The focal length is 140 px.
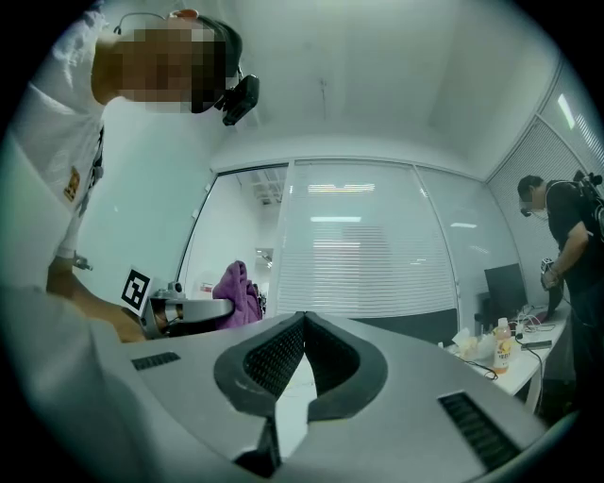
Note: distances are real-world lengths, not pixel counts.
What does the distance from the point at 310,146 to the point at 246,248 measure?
6.546 feet

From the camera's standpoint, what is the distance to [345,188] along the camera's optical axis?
115.0 centimetres

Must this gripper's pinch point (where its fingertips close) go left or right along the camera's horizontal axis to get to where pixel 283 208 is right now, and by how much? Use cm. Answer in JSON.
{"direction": "left", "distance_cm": 15.4}

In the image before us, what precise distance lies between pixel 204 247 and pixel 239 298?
1823 millimetres

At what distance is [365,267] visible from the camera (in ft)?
2.77

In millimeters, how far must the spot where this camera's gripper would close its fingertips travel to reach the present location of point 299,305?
755

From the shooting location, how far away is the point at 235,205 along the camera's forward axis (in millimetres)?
2260

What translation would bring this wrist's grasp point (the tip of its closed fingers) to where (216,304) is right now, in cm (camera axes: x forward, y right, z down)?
(7.3, -12.1, 3.8)

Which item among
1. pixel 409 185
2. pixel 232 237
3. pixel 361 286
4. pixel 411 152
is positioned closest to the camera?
pixel 361 286

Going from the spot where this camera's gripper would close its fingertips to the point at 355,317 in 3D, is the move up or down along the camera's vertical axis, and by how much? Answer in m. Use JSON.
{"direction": "down", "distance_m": 0.373}

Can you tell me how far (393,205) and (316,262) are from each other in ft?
2.59

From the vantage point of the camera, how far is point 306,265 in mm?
890

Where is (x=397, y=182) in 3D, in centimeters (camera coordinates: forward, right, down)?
(114.2, 88.1, -56.1)

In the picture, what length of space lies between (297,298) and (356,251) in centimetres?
47.5

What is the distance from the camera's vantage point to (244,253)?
97.21 inches

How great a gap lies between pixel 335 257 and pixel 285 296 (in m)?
0.40

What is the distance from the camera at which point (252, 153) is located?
147.4 cm

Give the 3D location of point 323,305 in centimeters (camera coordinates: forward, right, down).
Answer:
(77.6, 11.0, 36.5)

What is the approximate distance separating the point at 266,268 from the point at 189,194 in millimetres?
2089

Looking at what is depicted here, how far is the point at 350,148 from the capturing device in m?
1.34

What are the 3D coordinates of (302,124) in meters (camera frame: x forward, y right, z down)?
(1.685, -0.024, -1.664)

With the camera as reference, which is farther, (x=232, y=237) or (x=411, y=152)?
(x=232, y=237)

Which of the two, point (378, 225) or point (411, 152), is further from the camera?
point (411, 152)

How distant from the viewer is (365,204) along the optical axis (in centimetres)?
105.6

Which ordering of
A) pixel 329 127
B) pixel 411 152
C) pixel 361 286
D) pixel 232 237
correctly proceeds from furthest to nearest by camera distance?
1. pixel 232 237
2. pixel 329 127
3. pixel 411 152
4. pixel 361 286

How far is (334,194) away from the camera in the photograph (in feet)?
3.69

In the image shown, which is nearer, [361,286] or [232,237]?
[361,286]
